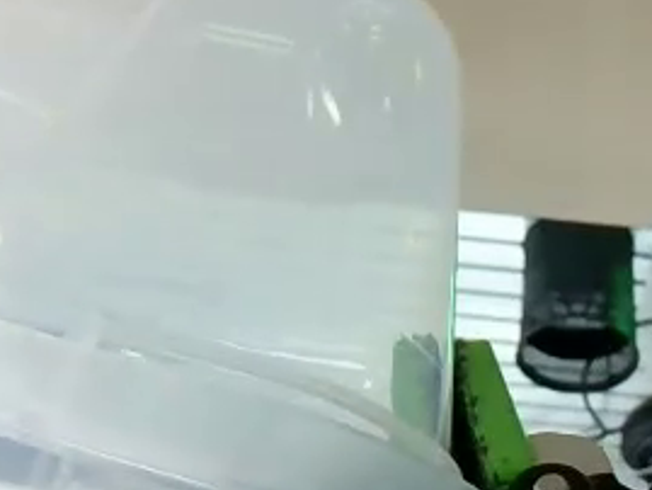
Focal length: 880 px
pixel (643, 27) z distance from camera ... 12.1 inches
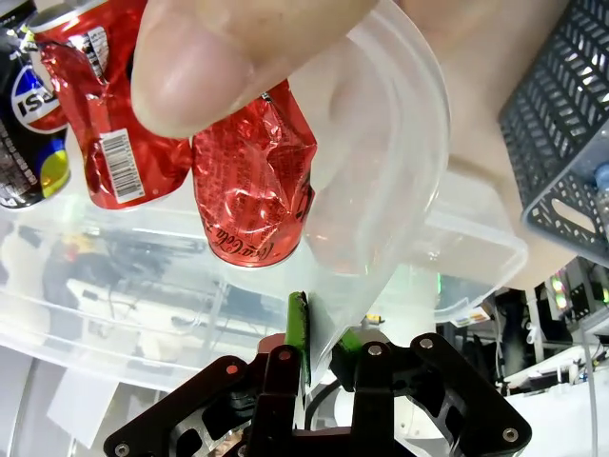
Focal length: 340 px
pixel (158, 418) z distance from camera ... 3.2 inches
